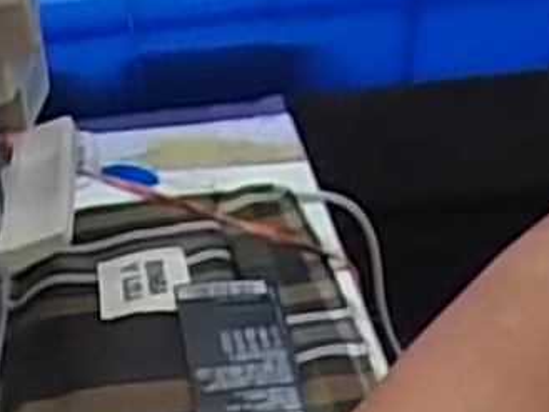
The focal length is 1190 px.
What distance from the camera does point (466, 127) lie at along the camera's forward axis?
0.760 meters

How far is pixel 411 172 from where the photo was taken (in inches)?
30.39

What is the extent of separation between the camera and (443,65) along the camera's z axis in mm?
730

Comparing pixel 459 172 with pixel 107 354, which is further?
pixel 459 172

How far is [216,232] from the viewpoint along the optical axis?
19.46 inches

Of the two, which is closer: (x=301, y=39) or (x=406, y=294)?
(x=301, y=39)

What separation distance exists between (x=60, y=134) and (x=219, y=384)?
0.444 ft

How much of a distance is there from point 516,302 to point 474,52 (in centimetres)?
44.1

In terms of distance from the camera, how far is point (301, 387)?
398 millimetres

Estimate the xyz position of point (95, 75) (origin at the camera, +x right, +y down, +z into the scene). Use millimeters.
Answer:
(-103, -75, 692)

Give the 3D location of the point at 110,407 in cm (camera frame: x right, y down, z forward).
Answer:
(-5.3, 6.6, 38.3)

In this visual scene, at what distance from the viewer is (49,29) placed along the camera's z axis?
67.6 centimetres

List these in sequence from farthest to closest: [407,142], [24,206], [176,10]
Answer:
[407,142] → [176,10] → [24,206]

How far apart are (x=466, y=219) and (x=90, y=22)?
286 millimetres

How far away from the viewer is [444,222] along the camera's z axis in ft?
2.621

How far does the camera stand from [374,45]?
71.4cm

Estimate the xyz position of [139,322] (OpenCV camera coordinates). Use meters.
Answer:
(-0.050, 0.043, 0.434)

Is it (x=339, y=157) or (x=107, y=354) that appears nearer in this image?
(x=107, y=354)

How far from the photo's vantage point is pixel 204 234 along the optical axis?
491 millimetres

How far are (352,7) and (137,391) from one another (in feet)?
1.208

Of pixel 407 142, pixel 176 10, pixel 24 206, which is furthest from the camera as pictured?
pixel 407 142

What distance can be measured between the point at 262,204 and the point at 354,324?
4.81 inches
